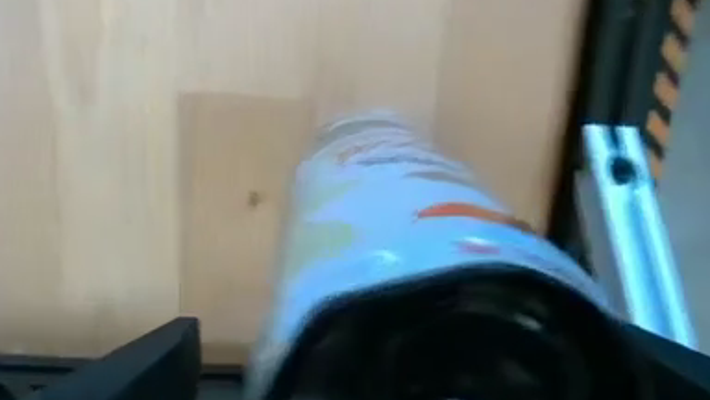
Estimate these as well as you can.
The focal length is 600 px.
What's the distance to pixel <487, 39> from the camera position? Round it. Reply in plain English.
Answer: Approximately 22 cm.
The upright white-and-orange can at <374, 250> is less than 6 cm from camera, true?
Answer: Nope
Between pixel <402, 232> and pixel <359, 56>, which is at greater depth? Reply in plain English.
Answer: Pixel <359, 56> is further.
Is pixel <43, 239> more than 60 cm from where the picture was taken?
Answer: Nope
